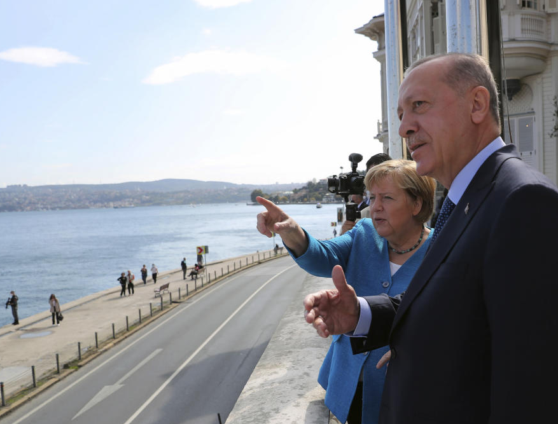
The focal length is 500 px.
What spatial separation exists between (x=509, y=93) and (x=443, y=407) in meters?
18.2

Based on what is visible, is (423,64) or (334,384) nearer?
(423,64)

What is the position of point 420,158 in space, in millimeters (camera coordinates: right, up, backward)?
(477, 180, -1689)

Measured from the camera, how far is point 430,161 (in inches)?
65.4

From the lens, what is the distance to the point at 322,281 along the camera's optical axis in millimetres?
6603

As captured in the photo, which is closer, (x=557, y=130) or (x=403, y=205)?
(x=403, y=205)

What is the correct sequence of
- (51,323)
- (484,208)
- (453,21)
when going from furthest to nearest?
(51,323), (453,21), (484,208)

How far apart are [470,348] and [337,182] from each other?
5.10 m

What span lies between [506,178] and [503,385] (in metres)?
0.53

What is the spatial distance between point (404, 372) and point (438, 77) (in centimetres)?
94

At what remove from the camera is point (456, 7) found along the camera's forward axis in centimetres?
328

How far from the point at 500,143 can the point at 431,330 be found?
63 centimetres

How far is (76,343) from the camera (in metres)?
28.4

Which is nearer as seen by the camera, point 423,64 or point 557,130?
point 423,64

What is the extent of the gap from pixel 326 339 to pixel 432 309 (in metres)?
3.00

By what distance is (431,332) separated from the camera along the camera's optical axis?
1421 millimetres

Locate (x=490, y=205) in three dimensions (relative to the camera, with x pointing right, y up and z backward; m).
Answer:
(0.56, 0.02, -1.33)

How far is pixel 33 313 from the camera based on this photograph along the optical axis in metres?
56.9

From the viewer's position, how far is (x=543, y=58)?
16.0 metres

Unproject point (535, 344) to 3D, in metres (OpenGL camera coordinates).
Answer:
(0.60, -0.31, -1.17)

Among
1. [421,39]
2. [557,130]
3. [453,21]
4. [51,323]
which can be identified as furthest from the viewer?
[51,323]

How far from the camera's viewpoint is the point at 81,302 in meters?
47.6

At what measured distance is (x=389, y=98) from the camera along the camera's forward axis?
5463 mm
